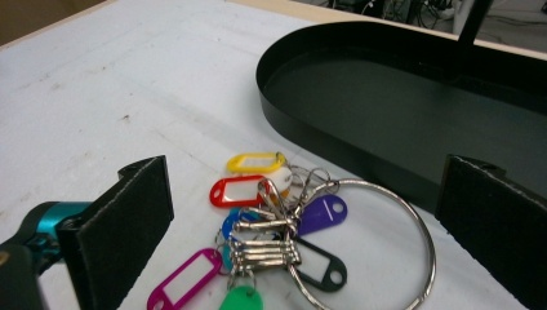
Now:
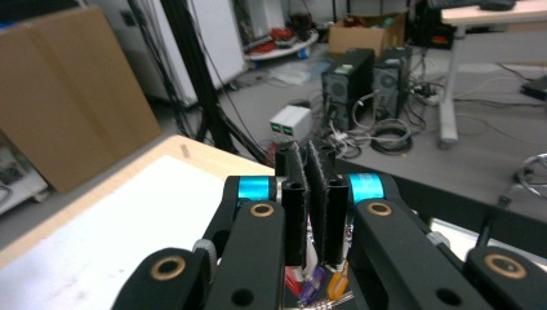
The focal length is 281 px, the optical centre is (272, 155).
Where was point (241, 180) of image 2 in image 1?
moved
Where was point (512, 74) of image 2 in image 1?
out of view
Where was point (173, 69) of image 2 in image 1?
out of view
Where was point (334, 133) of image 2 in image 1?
hidden
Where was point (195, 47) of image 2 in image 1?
out of view
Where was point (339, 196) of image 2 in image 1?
on the gripper
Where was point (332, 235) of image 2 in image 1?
on the gripper
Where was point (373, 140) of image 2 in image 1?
hidden
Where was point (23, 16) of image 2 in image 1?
out of view
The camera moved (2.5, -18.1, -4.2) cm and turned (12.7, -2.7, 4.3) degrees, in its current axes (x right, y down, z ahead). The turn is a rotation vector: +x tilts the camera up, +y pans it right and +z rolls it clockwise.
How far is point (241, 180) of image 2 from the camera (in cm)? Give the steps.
In image 1: it moved, so can't triangulate
Depth ≈ 9.1 cm
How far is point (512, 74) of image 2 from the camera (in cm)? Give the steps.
In image 1: out of view, so can't triangulate
Depth ≈ 184.1 cm
